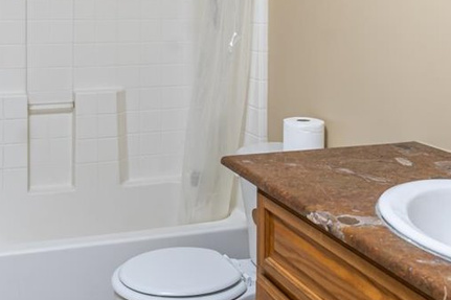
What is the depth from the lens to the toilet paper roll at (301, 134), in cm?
184.9
